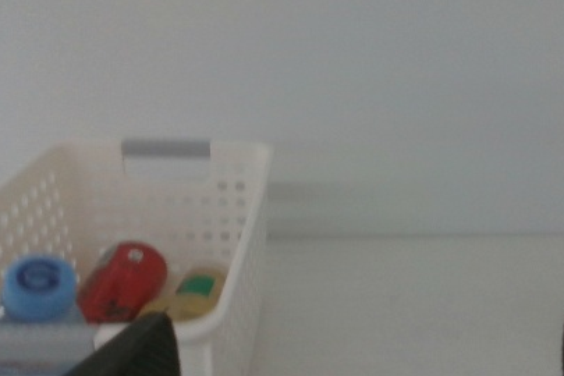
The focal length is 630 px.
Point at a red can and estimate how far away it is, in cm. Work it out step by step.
Pixel: (123, 282)
Edges: (97, 267), (147, 303)
Size in the image = √((147 - 97)² + (303 - 267)²) = 62 px
Actual size ≈ 4.9 cm
Depth = focal length · actual size / size in the image = 630 · 4.9 / 62 = 49.8 cm
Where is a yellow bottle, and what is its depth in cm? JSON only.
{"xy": [191, 295], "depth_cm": 46.5}
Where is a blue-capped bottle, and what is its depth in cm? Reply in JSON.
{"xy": [39, 286], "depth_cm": 30.0}
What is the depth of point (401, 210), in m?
0.68
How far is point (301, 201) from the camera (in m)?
0.66
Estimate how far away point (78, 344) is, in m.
0.28
